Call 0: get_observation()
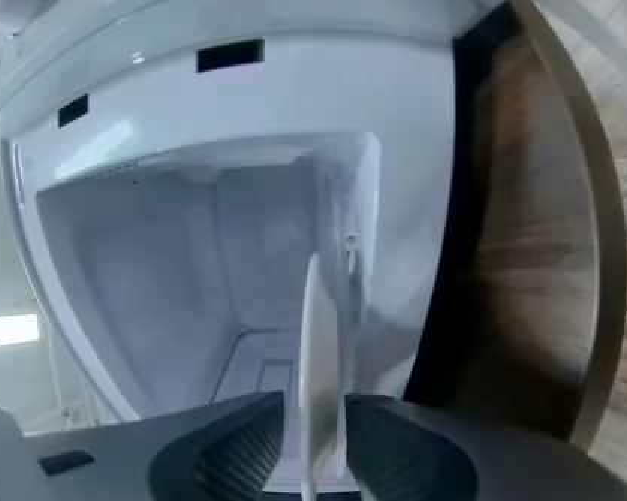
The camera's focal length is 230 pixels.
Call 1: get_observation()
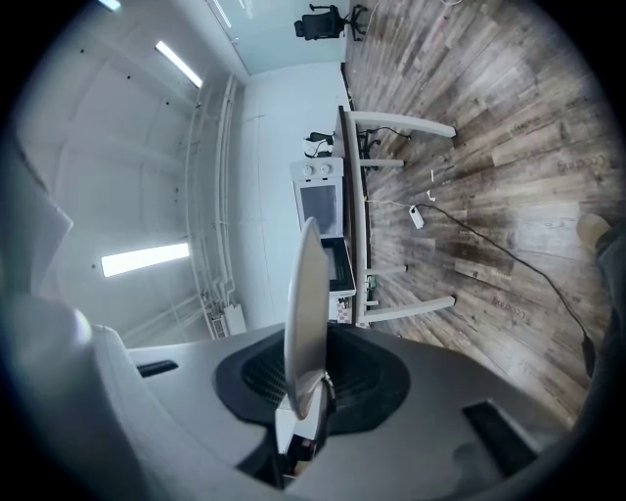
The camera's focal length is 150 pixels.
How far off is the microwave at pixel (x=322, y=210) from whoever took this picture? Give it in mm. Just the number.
792
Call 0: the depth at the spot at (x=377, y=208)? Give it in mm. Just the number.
84
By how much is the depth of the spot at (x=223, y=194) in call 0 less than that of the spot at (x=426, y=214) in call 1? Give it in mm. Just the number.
731
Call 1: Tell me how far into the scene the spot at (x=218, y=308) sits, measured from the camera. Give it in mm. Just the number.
2555
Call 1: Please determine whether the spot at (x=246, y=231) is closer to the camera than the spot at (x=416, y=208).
no
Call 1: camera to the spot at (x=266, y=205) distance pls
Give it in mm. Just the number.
2830
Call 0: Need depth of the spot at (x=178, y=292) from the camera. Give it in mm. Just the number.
238
